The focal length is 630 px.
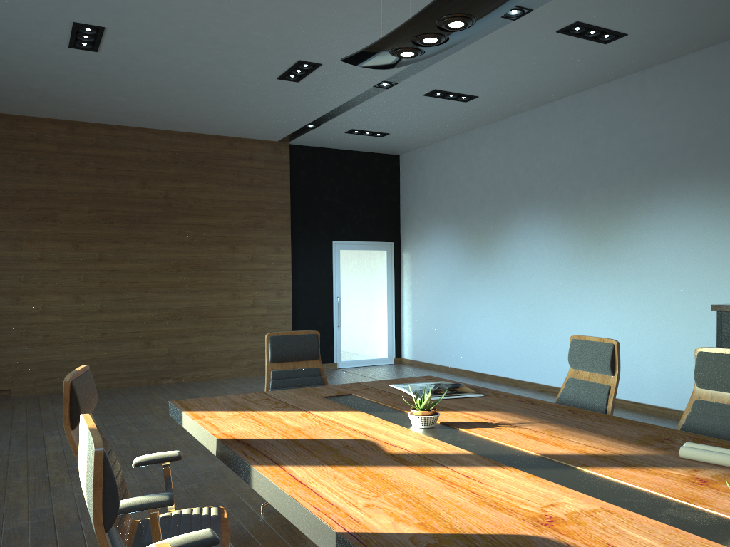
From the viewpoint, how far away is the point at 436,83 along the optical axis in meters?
7.20

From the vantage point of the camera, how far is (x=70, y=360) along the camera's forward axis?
867cm

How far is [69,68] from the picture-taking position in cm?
654

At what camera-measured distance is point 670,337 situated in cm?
661

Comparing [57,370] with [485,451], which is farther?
[57,370]

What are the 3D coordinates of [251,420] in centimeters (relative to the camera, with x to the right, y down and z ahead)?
(-55, 57, 304)

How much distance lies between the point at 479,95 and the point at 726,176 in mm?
2941

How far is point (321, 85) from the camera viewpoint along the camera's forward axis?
7201 mm

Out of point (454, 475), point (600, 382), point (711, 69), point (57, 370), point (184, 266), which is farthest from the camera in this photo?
point (184, 266)

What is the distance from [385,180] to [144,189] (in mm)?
4093

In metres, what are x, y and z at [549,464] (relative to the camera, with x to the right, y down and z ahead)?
(0.66, 0.58, 2.27)

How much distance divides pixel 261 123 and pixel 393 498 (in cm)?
779

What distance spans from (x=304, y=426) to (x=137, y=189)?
282 inches

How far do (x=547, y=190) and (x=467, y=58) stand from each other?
237cm

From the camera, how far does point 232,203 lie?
969 cm

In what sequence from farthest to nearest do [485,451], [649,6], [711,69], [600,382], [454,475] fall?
[711,69] > [649,6] > [600,382] > [485,451] > [454,475]

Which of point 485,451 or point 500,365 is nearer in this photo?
point 485,451

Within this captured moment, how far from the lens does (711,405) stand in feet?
9.95

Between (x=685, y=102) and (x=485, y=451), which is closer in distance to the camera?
(x=485, y=451)

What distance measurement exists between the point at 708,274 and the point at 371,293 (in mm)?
5825

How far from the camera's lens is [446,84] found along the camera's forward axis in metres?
7.23

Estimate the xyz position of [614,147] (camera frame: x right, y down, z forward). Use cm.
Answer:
(283, -177, 716)

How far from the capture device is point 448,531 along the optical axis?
1663 mm
